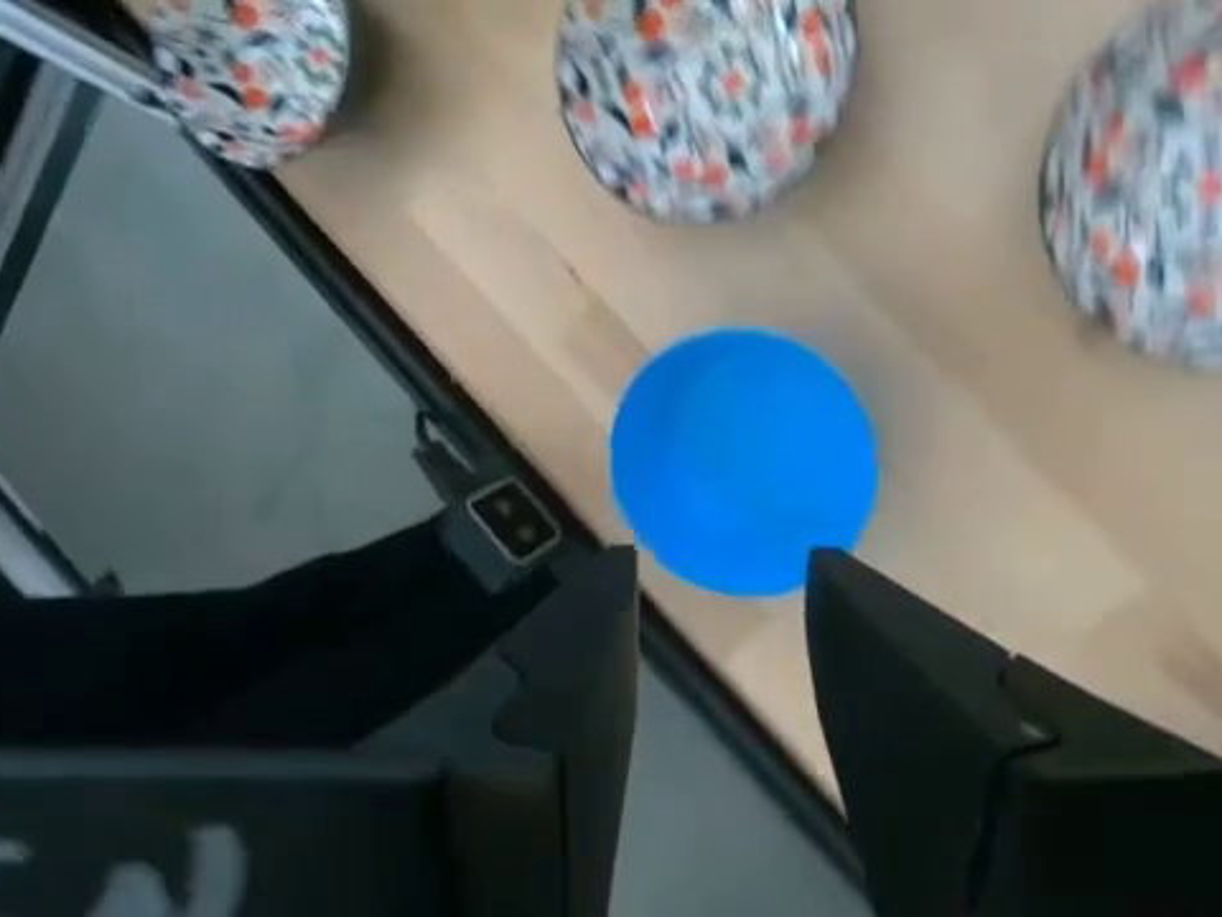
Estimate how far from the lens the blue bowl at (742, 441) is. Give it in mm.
401 mm
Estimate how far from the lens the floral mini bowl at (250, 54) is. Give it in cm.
44 cm
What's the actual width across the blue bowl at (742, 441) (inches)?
5 in
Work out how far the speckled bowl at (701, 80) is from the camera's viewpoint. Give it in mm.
365 mm
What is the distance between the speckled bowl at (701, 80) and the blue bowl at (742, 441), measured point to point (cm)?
17 cm
